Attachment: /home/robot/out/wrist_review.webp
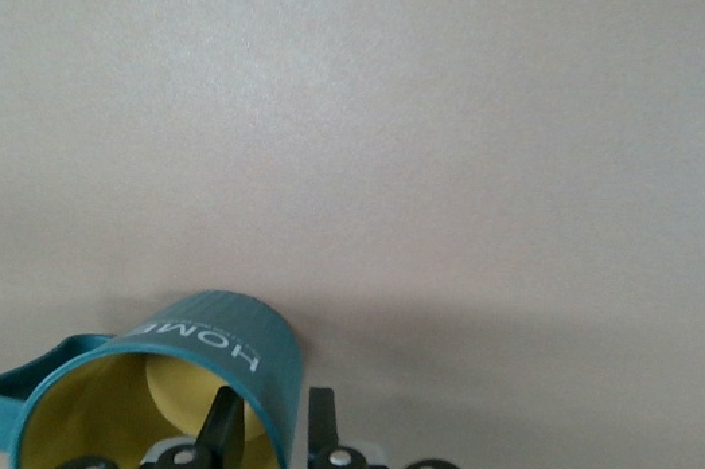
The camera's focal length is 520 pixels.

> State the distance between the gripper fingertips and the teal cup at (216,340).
31 millimeters
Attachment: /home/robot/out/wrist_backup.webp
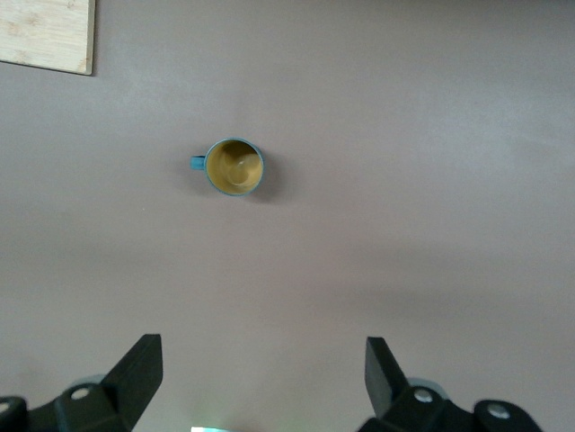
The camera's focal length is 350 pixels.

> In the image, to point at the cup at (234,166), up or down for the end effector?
up
